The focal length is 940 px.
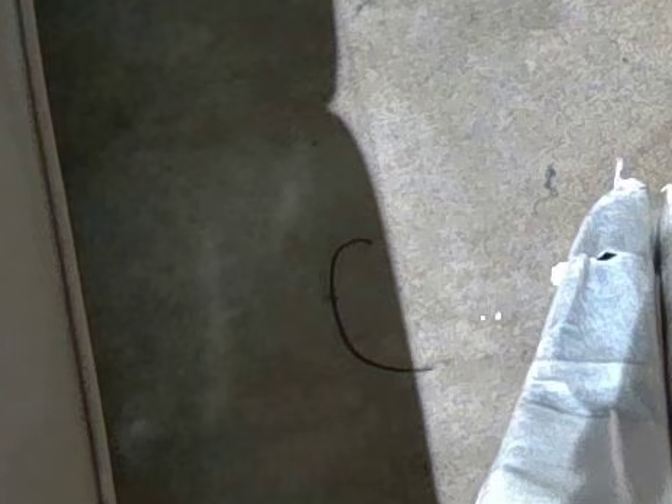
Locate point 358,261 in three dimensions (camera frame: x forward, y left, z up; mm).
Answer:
(593, -16, -7)

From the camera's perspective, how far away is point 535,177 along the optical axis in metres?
0.572

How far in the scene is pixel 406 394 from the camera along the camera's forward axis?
0.584m

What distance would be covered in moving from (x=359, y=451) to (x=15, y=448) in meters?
0.246

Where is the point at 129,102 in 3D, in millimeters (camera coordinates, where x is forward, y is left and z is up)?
(625, 121, 91)

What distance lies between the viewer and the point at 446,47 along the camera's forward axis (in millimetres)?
587

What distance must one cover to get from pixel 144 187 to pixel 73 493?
241 mm

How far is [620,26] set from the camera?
564 millimetres

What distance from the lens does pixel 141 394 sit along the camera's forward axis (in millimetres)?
616

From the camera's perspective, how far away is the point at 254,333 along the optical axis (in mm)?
604

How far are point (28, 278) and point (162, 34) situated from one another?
0.249 metres

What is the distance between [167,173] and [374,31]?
154 millimetres

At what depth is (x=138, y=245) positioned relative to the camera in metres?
0.620

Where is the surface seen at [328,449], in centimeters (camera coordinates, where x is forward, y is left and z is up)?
(59.2, 0.2, -12.3)

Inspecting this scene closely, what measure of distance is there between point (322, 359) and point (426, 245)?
0.312ft

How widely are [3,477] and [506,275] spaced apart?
30.5cm

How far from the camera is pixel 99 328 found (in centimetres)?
62.2

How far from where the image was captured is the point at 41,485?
0.398m
